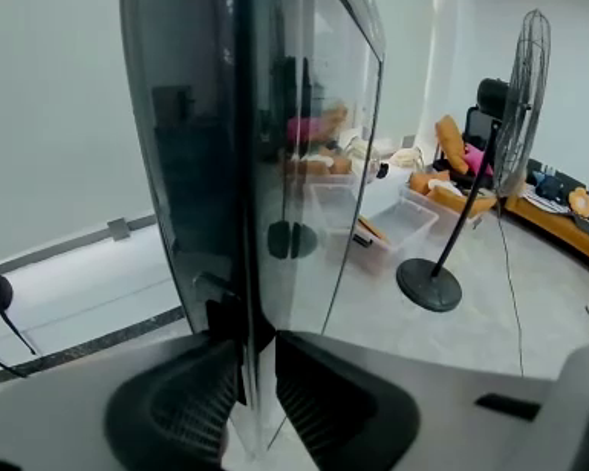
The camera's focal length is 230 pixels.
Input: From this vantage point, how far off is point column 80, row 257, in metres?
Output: Relative to the camera, point column 80, row 257 sits at a depth of 0.739 m.
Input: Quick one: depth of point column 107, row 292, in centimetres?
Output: Relative to the camera, point column 107, row 292 sits at a depth of 71.0 cm.
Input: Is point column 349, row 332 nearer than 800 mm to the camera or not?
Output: No
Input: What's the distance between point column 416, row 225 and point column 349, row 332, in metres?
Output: The direct distance between point column 416, row 225 and point column 349, row 332 works out to 1.004 m.
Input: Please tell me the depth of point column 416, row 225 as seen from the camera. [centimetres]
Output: The estimated depth of point column 416, row 225 from the camera is 162.3 cm.
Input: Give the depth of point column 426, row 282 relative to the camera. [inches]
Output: The depth of point column 426, row 282 is 50.3 in.
